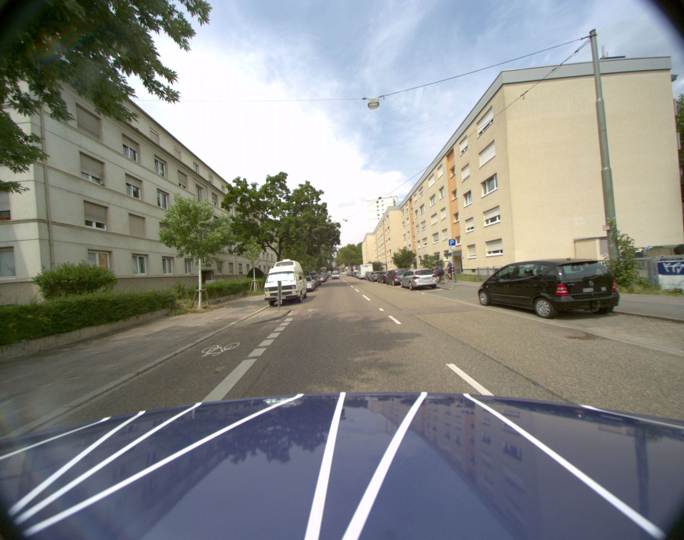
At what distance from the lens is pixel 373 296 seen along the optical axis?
47.5 ft

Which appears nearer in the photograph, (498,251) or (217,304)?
(217,304)

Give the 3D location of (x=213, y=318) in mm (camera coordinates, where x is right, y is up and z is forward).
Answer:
(-5609, -1994, 10351)

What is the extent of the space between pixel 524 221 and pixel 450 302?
42.8 ft

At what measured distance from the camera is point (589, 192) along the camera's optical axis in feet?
59.7

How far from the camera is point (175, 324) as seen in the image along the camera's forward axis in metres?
9.63

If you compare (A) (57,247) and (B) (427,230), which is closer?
(A) (57,247)

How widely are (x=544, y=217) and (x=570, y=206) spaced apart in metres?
2.12

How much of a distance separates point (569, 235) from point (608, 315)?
1641cm

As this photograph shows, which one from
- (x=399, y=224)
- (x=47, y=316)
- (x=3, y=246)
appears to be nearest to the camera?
(x=47, y=316)

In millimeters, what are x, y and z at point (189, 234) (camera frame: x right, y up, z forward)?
(-7384, 1826, 11505)

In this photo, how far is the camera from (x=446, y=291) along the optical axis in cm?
1463

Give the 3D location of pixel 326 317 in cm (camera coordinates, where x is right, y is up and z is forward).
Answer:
(-66, -168, 908)

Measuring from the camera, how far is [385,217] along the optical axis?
208 feet

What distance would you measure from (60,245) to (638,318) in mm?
24067

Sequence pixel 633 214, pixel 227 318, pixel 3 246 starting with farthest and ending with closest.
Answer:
pixel 633 214 → pixel 3 246 → pixel 227 318

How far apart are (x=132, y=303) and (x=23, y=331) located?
10.6 feet

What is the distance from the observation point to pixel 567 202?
59.8ft

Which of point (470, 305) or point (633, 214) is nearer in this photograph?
point (470, 305)

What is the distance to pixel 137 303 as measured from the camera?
944cm

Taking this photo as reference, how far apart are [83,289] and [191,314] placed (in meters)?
3.96

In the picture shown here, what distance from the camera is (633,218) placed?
18.1 m

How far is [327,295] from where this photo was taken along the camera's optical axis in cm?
1741
